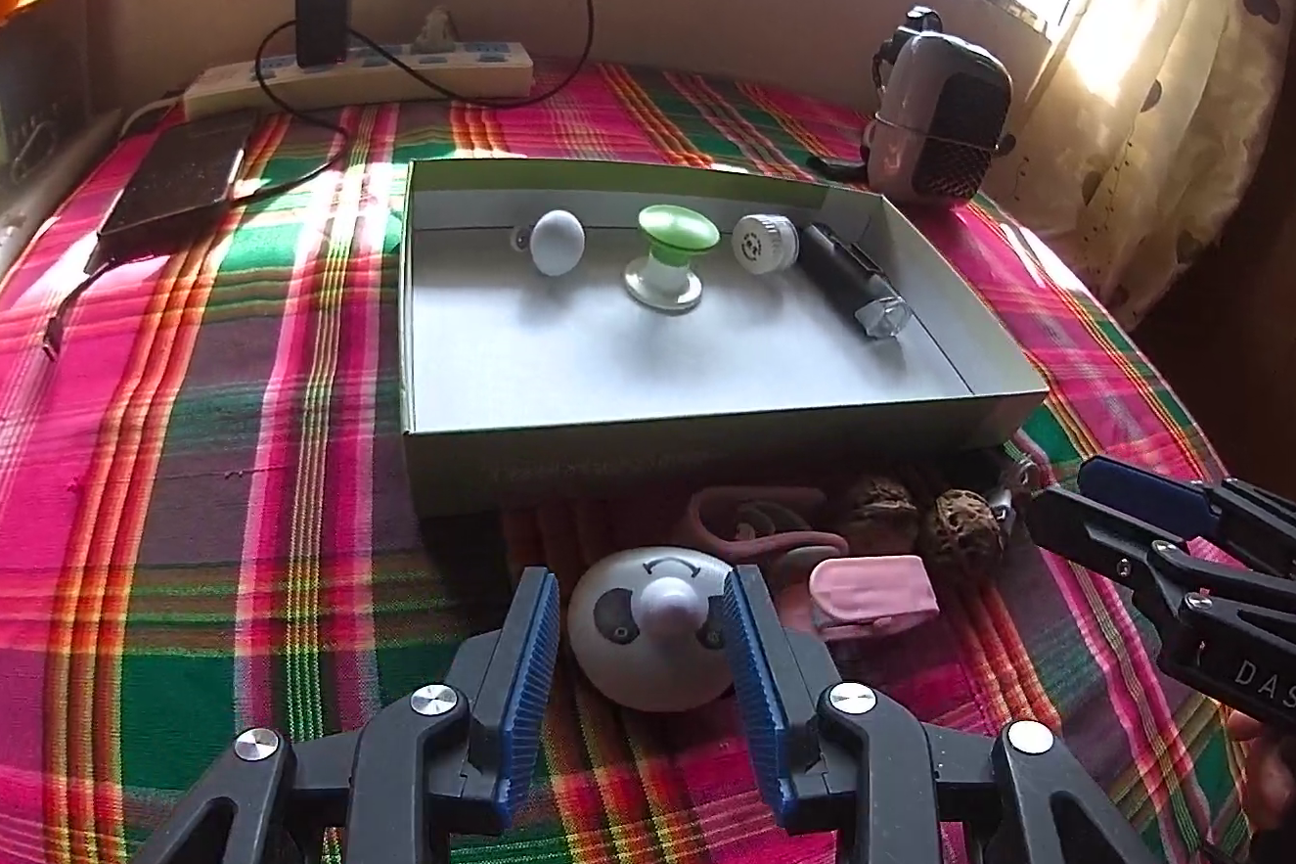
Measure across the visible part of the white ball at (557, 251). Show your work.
True span ≈ 2.6 cm
Endpoints: (557, 209), (557, 276)
Span in the image = 276 − 209 = 67 px
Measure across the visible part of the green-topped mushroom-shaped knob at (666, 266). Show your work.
True span ≈ 4.2 cm
Endpoints: (653, 307), (685, 209)
Span in the image = √((685 − 653)² + (307 − 209)²) = 103 px
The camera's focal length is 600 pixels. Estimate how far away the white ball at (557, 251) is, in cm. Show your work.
Distance from the camera = focal length × true span ÷ span in the image = 600 × 2.6 ÷ 67 = 23.3 cm
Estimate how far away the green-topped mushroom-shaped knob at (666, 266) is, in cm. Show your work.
Distance from the camera = focal length × true span ÷ span in the image = 600 × 4.2 ÷ 103 = 24.5 cm
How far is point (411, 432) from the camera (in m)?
0.129
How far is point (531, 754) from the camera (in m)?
0.081
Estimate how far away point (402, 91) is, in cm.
34.1
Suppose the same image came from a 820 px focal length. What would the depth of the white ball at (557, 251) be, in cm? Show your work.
Distance from the camera = focal length × true span ÷ span in the image = 820 × 2.6 ÷ 67 = 31.8 cm
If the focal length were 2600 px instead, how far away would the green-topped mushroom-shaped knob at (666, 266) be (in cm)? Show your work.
Distance from the camera = focal length × true span ÷ span in the image = 2600 × 4.2 ÷ 103 = 106.0 cm
